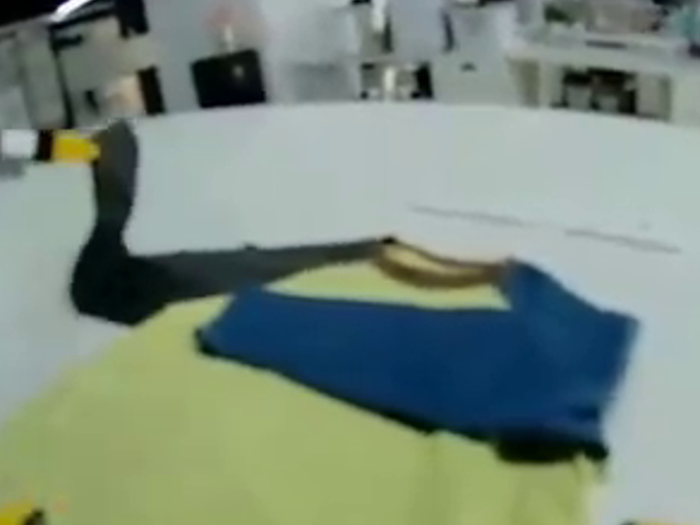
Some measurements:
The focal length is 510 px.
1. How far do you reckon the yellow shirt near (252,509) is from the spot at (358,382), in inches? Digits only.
4.2
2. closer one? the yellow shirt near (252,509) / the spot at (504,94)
yellow shirt near (252,509)
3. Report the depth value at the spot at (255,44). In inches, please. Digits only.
102.4
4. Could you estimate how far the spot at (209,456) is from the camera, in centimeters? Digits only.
26.8
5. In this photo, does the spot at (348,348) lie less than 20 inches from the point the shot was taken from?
Yes
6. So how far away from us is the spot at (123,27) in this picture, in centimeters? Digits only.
283.5
